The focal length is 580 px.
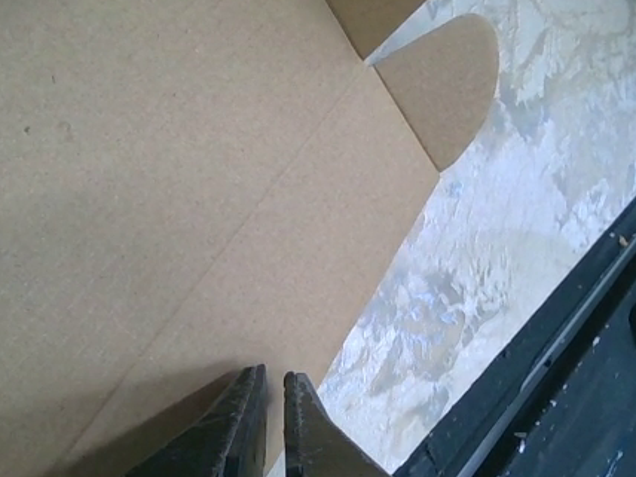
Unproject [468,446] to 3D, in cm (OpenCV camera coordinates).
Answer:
(6.3, 8.6, 23.4)

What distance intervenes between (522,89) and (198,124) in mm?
177

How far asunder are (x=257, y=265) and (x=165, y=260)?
2.8 cm

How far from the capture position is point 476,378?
0.22 meters

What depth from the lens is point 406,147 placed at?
0.20 m

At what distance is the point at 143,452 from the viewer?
89 mm

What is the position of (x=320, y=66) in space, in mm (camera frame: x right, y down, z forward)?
(1, -51, 178)

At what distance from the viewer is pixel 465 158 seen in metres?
0.23

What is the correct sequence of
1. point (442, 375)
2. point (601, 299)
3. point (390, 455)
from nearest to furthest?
point (390, 455), point (442, 375), point (601, 299)

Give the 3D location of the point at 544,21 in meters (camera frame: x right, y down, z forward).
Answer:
(0.109, -0.104, 0.290)

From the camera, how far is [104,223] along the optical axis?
0.416ft

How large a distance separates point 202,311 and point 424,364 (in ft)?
0.31

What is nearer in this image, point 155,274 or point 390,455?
point 390,455

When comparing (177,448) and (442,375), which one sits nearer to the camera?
(177,448)

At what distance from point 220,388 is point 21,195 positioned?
5.8cm

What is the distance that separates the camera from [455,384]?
0.21m

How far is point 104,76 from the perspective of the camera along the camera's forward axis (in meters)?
0.13

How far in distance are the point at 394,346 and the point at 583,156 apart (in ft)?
0.59

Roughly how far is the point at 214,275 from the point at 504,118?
0.542 ft

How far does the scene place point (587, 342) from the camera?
0.30 meters

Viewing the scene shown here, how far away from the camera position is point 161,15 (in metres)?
0.14

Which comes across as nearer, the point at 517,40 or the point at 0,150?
the point at 0,150

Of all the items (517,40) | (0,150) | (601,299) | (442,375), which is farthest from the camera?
(601,299)
